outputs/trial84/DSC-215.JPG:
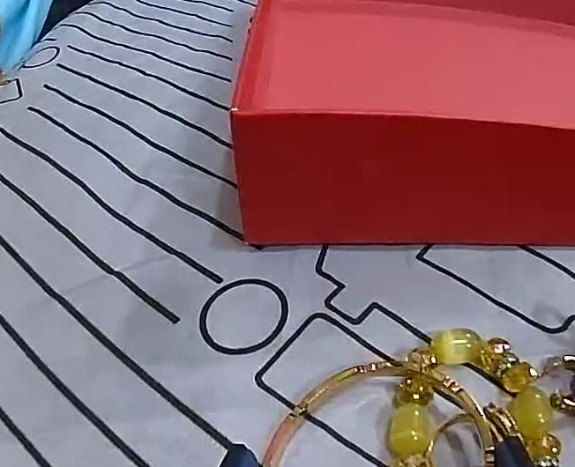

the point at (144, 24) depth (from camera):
0.321 meters
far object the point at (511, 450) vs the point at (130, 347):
the point at (130, 347)
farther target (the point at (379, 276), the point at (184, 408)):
the point at (379, 276)
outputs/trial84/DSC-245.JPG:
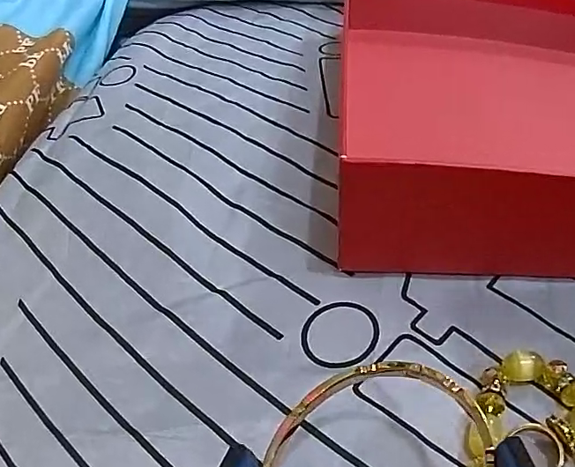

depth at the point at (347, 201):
0.170 meters
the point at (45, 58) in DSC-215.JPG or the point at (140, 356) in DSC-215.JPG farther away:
the point at (45, 58) in DSC-215.JPG
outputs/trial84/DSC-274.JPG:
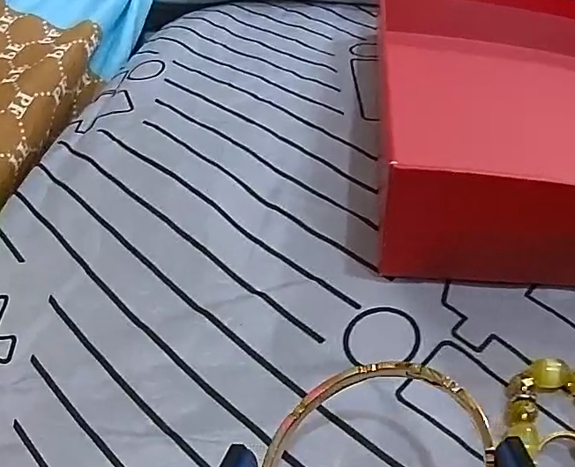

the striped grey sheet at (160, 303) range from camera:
0.189 meters
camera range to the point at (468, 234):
0.172 meters
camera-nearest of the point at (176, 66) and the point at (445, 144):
the point at (445, 144)
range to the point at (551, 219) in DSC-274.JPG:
0.162 meters
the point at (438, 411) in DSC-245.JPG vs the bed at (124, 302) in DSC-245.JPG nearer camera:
the point at (438, 411) in DSC-245.JPG
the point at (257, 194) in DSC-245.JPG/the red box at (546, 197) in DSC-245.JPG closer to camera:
the red box at (546, 197) in DSC-245.JPG
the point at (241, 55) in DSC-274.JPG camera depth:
0.335 meters
